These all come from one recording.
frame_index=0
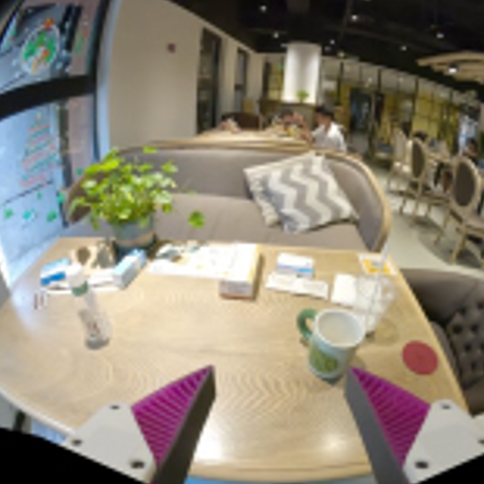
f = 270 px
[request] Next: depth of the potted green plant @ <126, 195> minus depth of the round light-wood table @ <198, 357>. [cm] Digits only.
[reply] 17.4
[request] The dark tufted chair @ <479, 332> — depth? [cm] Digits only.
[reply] 62.5
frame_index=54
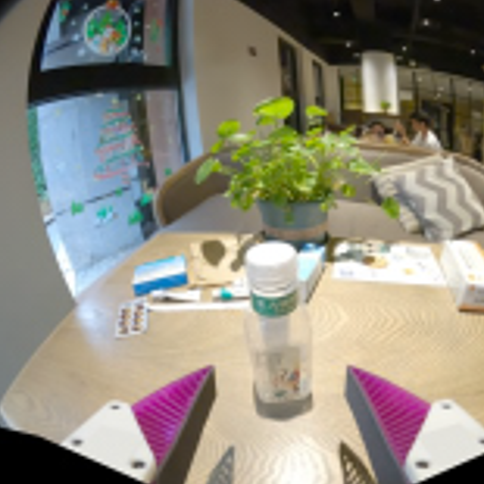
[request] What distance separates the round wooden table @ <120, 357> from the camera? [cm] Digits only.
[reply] 33.5
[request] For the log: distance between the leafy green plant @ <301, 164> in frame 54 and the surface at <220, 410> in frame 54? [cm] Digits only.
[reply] 37.2
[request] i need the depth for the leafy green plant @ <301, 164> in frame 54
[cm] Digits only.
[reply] 42.5
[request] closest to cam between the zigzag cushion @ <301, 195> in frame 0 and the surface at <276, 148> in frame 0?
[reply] zigzag cushion @ <301, 195> in frame 0
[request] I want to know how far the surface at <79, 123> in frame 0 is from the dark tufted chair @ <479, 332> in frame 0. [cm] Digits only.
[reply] 247.7
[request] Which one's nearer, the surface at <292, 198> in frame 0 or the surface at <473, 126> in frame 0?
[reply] surface at <292, 198> in frame 0
